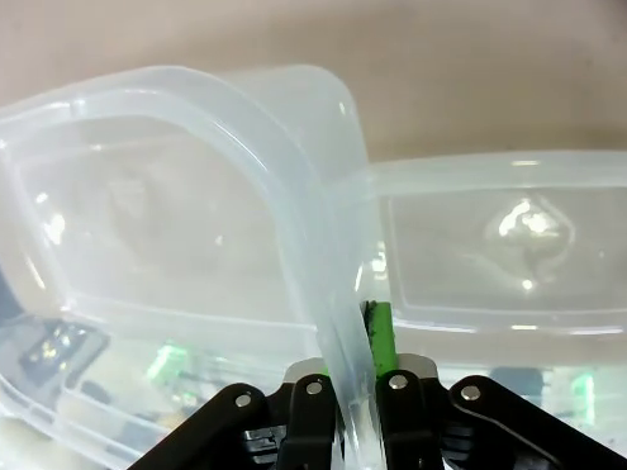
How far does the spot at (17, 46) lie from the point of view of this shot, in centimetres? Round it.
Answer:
From the viewpoint of this photo, the spot at (17, 46) is 44 cm away.
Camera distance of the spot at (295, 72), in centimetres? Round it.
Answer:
From the lens, the spot at (295, 72) is about 33 cm away.
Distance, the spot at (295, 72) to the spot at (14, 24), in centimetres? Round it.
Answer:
The vector from the spot at (295, 72) to the spot at (14, 24) has a length of 38 cm.
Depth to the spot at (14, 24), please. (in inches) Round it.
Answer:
The spot at (14, 24) appears at a camera distance of 17 in.
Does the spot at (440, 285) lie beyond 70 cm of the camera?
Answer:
No
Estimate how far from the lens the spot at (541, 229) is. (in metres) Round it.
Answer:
From where the picture was taken, the spot at (541, 229) is about 0.32 m away.
